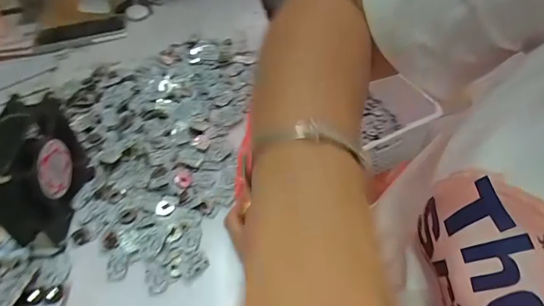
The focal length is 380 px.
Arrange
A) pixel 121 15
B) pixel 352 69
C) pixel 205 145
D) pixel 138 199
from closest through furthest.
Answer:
pixel 352 69
pixel 138 199
pixel 205 145
pixel 121 15

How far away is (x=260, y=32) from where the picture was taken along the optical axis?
60.9 centimetres

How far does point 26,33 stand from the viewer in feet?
2.194

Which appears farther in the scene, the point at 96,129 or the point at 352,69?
the point at 96,129

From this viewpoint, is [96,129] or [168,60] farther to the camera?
[168,60]

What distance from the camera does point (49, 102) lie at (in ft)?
1.248

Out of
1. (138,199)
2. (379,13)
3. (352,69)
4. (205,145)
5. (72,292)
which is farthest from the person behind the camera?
(205,145)

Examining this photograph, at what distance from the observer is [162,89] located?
1.714 ft

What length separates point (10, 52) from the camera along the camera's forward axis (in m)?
0.639

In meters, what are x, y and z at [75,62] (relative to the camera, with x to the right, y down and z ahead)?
(-0.330, -0.151, 0.621)

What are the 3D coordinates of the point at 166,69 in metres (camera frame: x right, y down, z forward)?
(-0.156, -0.123, 0.552)

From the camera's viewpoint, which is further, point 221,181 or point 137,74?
point 137,74

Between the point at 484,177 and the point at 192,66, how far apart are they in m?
0.440

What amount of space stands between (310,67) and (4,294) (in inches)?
12.87

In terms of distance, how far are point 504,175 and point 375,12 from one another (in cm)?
12.3

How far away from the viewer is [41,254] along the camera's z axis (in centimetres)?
38.3

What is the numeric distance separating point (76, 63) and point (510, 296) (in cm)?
65.2

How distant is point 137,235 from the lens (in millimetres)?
385

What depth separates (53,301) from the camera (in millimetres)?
344

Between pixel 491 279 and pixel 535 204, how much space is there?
0.045m

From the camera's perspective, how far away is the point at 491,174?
21.7cm

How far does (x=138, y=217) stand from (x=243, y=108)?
0.640 feet

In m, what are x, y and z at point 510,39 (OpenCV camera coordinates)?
(0.136, -0.065, 0.225)
